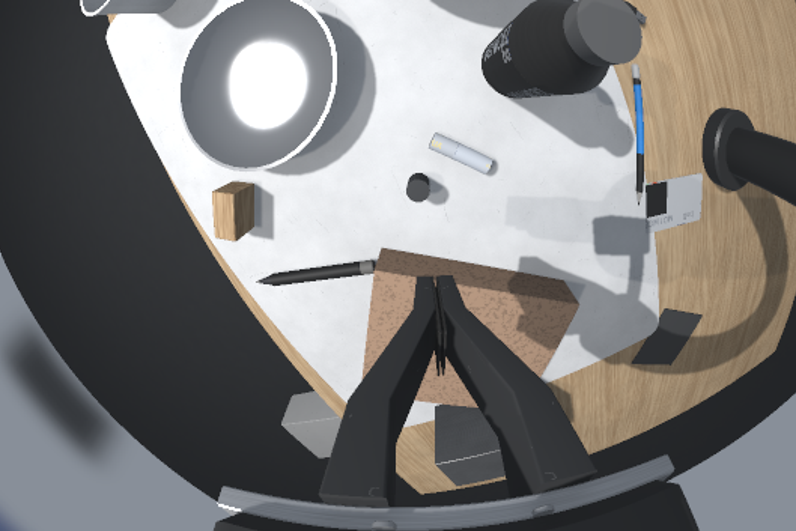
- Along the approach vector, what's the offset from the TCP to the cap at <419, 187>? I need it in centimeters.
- 11.4 cm from the fingertips.
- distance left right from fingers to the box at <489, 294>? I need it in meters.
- 0.055 m to the right, more or less.
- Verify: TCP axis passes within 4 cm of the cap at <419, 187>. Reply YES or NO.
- YES
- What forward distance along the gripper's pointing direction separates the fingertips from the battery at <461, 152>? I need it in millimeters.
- Looks like 126 mm.
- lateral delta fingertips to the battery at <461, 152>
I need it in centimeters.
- Roughly 2.9 cm to the right.
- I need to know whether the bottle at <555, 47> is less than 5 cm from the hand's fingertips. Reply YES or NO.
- NO
